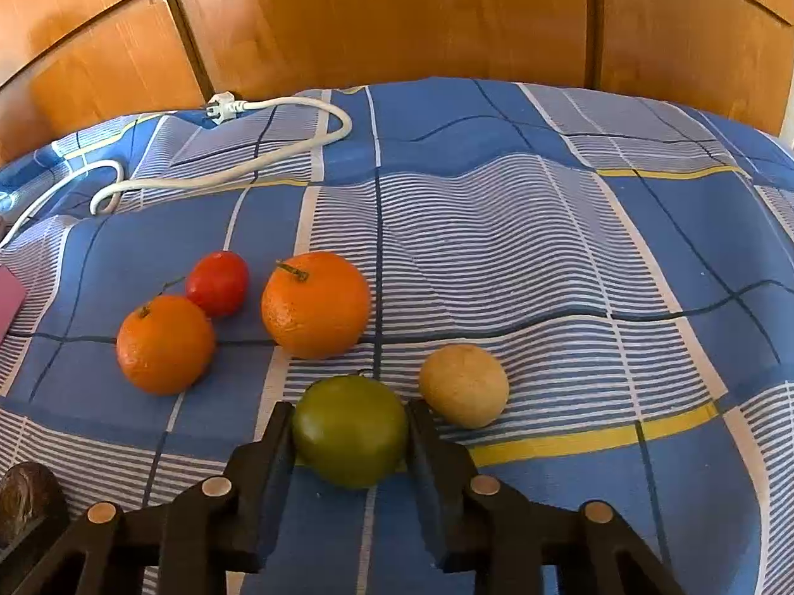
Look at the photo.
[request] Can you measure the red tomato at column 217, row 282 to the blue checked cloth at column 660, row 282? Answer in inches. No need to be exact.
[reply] 8 inches
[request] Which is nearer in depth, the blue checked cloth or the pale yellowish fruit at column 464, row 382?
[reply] The pale yellowish fruit
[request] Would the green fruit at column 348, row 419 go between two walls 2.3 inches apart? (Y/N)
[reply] Y
